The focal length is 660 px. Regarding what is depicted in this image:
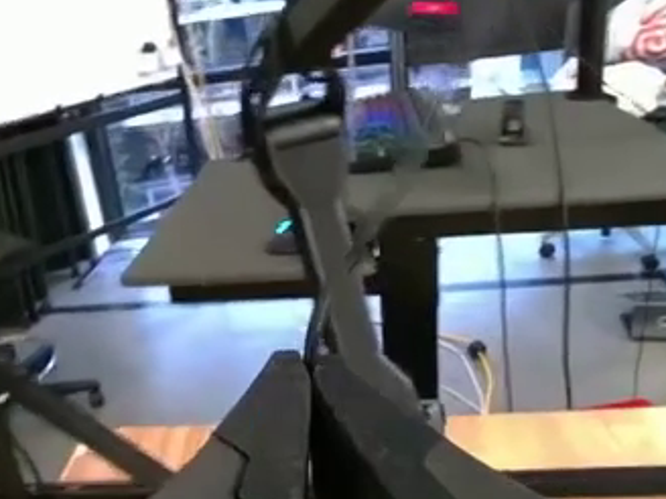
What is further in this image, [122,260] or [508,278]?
[122,260]

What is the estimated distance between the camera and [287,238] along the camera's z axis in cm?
92.3

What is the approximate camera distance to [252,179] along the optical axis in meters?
1.235

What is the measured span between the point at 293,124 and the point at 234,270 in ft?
1.205

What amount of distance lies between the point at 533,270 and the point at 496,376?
0.784 m

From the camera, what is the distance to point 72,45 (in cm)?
256.8

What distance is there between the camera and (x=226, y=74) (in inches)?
122.25

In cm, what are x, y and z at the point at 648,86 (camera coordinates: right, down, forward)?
(116.7, -61.1, 263.9)

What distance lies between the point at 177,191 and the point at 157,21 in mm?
859

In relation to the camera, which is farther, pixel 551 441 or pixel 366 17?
pixel 551 441

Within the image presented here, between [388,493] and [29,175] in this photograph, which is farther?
[29,175]

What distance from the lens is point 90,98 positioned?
268.1cm

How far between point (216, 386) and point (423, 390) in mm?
1392

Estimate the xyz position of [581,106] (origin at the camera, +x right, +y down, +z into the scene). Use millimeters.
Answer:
(421, -245, 1198)

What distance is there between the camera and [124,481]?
0.686m

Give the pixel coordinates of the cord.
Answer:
(323, 307)

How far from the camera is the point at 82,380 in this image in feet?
7.082

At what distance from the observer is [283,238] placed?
926mm
